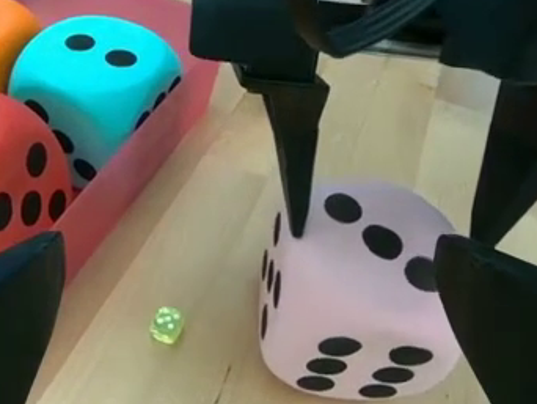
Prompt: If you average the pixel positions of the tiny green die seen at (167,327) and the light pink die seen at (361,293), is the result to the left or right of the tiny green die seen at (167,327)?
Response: Right.

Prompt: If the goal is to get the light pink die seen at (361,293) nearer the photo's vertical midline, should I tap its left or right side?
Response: Right.

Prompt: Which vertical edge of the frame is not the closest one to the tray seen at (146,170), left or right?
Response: Right.

